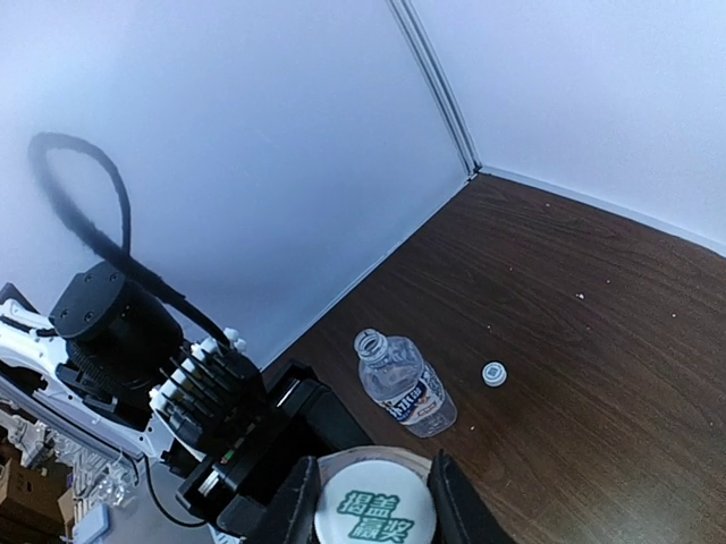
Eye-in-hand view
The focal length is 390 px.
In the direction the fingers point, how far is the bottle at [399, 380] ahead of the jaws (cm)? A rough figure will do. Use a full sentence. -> Along where the gripper points, the separation between its tips and the bottle at [399, 380] is 23 centimetres.
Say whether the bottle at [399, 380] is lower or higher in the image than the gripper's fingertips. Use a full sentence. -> In the image, the bottle at [399, 380] appears higher than the gripper's fingertips.
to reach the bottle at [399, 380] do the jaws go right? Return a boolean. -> True
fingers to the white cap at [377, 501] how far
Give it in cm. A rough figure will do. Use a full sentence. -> The white cap at [377, 501] sits 1 centimetre from the gripper's fingertips.
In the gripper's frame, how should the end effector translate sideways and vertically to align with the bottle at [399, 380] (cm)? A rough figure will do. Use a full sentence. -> The alignment correction needed for the bottle at [399, 380] in the gripper's frame is 3 centimetres to the right and 16 centimetres down.
